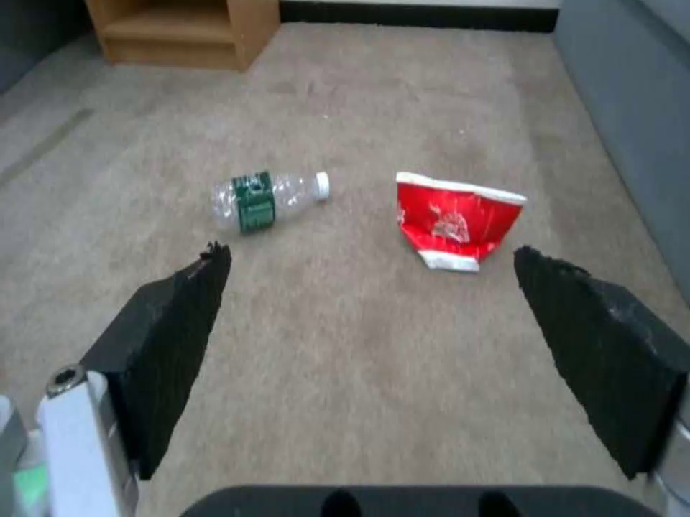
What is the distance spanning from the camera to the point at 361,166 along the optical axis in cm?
63.1

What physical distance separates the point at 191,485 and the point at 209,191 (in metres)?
0.377

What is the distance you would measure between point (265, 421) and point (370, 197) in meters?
0.322

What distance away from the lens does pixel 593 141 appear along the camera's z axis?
2.178 ft

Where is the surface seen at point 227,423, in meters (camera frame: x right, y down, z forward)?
(-0.123, 0.128, 0.362)

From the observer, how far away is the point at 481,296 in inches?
17.83

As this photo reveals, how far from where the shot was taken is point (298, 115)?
2.458 ft

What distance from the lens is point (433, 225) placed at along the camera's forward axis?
0.475 meters

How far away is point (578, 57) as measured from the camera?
0.767 m

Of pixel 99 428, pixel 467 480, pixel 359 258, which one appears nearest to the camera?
pixel 99 428

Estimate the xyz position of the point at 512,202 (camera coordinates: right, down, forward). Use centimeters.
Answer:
(20.8, -5.3, 43.6)

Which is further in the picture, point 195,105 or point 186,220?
point 195,105

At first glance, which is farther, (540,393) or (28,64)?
(28,64)

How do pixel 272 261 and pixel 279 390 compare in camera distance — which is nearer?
pixel 279 390

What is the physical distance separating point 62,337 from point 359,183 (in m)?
0.445

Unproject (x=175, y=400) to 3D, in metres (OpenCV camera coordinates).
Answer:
(-0.044, 0.027, 0.090)

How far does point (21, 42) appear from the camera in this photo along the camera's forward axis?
0.914 m

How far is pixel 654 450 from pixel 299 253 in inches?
17.76

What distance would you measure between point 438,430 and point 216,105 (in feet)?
2.302

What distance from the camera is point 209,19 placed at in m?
0.922

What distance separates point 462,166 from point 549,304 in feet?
1.819

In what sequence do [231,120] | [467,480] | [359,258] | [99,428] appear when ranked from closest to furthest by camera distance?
[99,428] < [467,480] < [359,258] < [231,120]

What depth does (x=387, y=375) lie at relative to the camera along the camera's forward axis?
39.1 centimetres
